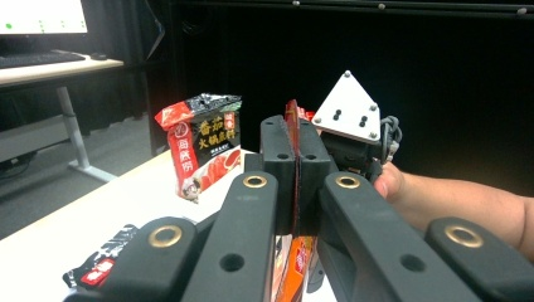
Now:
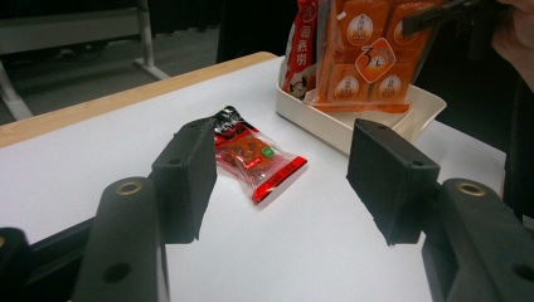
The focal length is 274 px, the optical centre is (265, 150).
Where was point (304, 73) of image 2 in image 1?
[194, 176]
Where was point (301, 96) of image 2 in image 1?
[195, 197]
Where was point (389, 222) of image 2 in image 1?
on the gripper
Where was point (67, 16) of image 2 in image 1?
out of view
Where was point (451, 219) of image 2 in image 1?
on the gripper
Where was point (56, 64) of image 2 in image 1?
out of view
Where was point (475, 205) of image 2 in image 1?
on the gripper
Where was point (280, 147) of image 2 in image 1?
hidden
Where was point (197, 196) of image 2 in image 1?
on the gripper
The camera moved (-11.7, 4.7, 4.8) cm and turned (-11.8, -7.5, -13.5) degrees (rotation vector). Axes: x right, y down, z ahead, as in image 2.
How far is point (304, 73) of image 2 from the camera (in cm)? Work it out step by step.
Same point in image 1: (194, 176)
Lens distortion: small
Without the rotation = (194, 176) rotated by (11.8, 7.5, 13.5) degrees = (233, 107)
Disparity in x = 233 − 304 = -71 px
Pixels from centre = 233 − 265 = -32 px
Depth = (focal length × move right − pixels from centre × move ahead) / disparity = (274 × (-11.7) − (-32) × 4.8) / (-71) = (-3205.8 − (-153.6)) / (-71) = -3052.2 / (-71) = 43.0 cm
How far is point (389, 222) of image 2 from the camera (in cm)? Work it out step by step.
Same point in image 1: it moves with the camera, so can't triangulate
Depth by eye ≈ 8.3 cm
